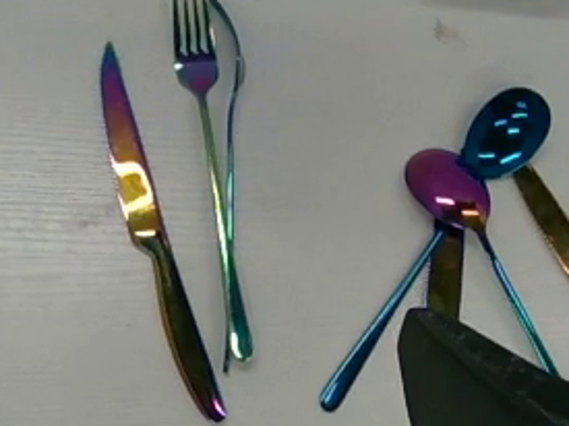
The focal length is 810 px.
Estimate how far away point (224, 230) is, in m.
0.436
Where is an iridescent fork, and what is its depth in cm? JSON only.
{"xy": [193, 32], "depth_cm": 45.6}
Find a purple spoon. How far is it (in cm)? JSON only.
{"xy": [441, 180], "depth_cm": 43.9}
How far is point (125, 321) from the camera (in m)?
0.426
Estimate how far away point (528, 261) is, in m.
0.448
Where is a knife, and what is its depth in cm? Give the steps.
Location: (137, 195)
Opposite edges: (100, 72), (207, 418)
Apparent size = √((207 - 100)² + (418 - 72)²) = 362 px
Actual size ≈ 19.8 cm
Distance = focal length × actual size / apparent size = 810 × 19.8 / 362 = 44.3 cm
